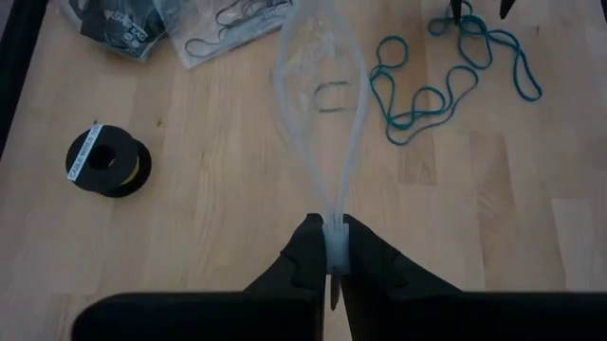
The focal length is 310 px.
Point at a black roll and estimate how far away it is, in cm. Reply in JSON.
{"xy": [108, 160], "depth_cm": 30.1}
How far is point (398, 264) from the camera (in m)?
0.068
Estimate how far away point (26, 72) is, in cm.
35.1
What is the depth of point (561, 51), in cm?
38.8
